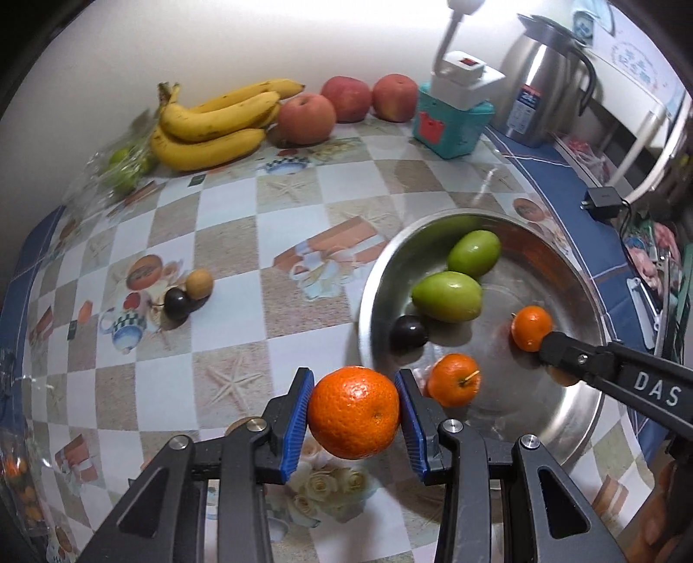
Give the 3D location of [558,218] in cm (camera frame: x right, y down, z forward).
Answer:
(28.3, -11.7, 26.7)

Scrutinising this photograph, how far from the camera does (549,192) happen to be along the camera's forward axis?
288 mm

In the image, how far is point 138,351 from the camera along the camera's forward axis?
0.182 metres

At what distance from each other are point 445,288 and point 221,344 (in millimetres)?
173

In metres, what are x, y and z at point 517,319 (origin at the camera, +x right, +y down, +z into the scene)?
(0.134, 0.012, 0.184)

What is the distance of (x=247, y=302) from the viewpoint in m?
0.204

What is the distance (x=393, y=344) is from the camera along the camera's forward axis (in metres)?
0.185

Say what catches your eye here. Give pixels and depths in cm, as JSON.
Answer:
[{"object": "large orange mandarin", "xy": [353, 418], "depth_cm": 9.1}, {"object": "checkered desk", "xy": [295, 204], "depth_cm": 24.4}]

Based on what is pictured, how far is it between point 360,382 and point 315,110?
29.9 cm

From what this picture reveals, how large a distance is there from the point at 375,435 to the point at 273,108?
365mm

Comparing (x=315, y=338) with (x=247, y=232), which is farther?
(x=247, y=232)

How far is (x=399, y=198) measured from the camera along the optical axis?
0.829 ft

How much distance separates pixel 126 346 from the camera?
18.2 centimetres

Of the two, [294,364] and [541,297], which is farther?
[541,297]

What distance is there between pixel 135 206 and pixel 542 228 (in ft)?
1.709

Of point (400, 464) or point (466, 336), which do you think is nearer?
point (400, 464)

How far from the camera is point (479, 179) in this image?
0.279 meters

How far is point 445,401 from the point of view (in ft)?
0.520
